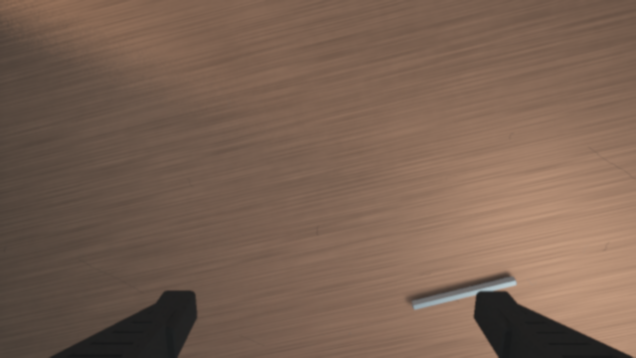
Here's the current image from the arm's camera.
Which of these is closer to the viewer: the point at 283,266 or the point at 172,61?
[A] the point at 283,266 [B] the point at 172,61
[B] the point at 172,61
Tell me if the point at 398,327 is beyond 4 inches from the camera.
[A] No [B] Yes
[B] Yes
How far off is the point at 278,172 from whoever took this picture?
[A] 3.8 inches [B] 8.3 inches [C] 18.0 inches [D] 39.2 inches
[B] 8.3 inches
The point at 526,6: more than 3 inches from the lens or not?
[A] No [B] Yes
[B] Yes
Checking: how far is the point at 153,116 from my camera right now?
[A] 3.1 inches [B] 8.0 inches [C] 1.9 inches [D] 5.0 inches
[B] 8.0 inches
